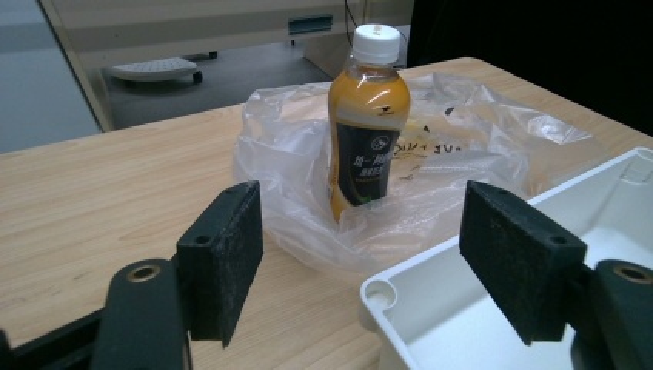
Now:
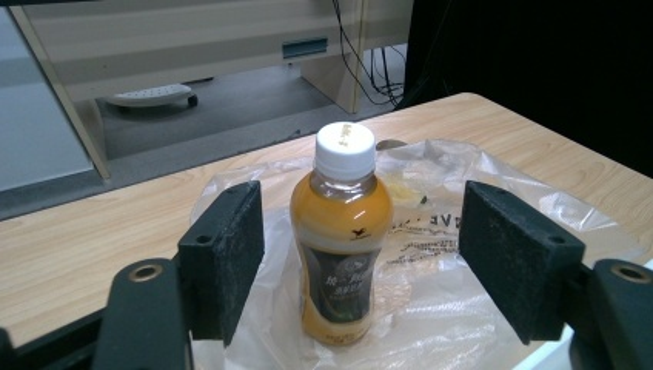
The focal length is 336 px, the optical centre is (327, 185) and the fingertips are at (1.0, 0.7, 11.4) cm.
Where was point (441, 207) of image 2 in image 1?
[444, 137]
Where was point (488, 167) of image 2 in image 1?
[487, 97]
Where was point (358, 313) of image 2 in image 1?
[377, 197]
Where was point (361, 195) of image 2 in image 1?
[387, 79]
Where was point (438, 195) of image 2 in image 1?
[440, 125]
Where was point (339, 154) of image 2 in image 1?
[373, 40]
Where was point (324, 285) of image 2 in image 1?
[352, 167]
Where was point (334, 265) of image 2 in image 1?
[363, 142]
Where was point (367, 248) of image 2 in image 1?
[390, 126]
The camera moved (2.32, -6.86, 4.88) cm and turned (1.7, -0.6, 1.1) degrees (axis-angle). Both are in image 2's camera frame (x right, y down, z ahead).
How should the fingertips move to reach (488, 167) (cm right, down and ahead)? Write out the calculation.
Match in image 1: (487, 97)
Lens distortion: small
With the camera's turn undone = (487, 97) rotated by (-1.7, 0.6, -1.1) degrees = (489, 104)
Disparity in y = 104 - 167 = -63 px
Pixels from centre = 104 - 185 = -81 px
Depth = (focal length * move down - pixels from centre * move ahead) / disparity = (336 * (-6.86) - (-81) * 4.88) / (-63) = (-2304.96 - (-395.28)) / (-63) = -1909.68 / (-63) = 30.3 cm
Right of the camera ~ 14.7 cm
Down from the camera ~ -1.6 cm
Offset = (right, down, depth) - fingertips = (14.7, -1.6, 30.3) - (1.0, 0.7, 11.4) = (13.7, -2.3, 18.9) cm
If I closed now, would that point be between the fingertips? no
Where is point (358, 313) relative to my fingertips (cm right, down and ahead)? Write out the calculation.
Match in image 1: (377, 197)
Lens distortion: small
With the camera's turn undone = (377, 197) rotated by (-1.7, 0.6, -1.1) degrees = (381, 206)
Disparity in y = 206 - 313 = -107 px
Pixels from centre = 206 - 185 = 21 px
Depth = (focal length * move down - pixels from centre * move ahead) / disparity = (336 * (-6.86) - 21 * 4.88) / (-107) = (-2304.96 - 102.48) / (-107) = -2407.44 / (-107) = 22.5 cm
Right of the camera = (x - centre x) * depth / focal length = (358 - 327) * 22.5 / 336 = 2.1 cm
Down from the camera = (y - centre y) * depth / focal length = (313 - 185) * 22.5 / 336 = 8.6 cm
Offset = (right, down, depth) - fingertips = (2.1, 8.6, 22.5) - (1.0, 0.7, 11.4) = (1.1, 7.9, 11.1) cm
If I closed now, would that point be between the fingertips? no
